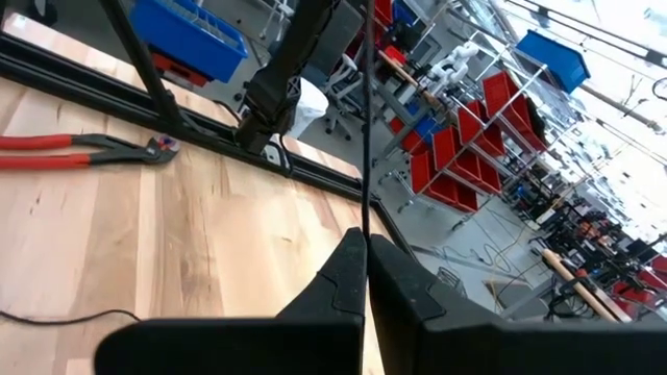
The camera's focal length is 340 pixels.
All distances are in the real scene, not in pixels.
The straight-line distance between the spot at 470,78 and the spot at 443,38 is 6.8 feet.
The depth of the spot at 288,235 is 1.7 feet.
Measured from the camera, the spot at 493,284 is 11.6 feet away.
The camera depth at the spot at 470,78 is 11.1 feet.
Taking depth into account, the spot at 65,203 and the spot at 114,268 are 0.3 feet apart.
From where the picture was taken, the spot at 449,100 is about 11.3 feet away.
